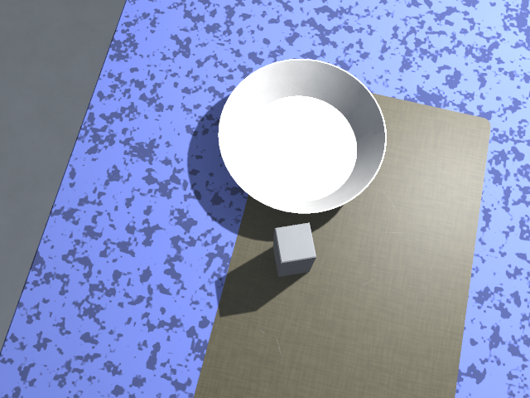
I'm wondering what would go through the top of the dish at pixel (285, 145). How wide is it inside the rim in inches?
6 inches
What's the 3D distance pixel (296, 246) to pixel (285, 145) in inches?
5 inches
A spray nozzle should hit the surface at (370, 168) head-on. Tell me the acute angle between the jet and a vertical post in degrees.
60 degrees
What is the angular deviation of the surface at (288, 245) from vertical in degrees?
90 degrees
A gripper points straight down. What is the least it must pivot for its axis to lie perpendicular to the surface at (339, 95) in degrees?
60 degrees
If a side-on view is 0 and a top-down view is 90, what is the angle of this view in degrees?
73 degrees
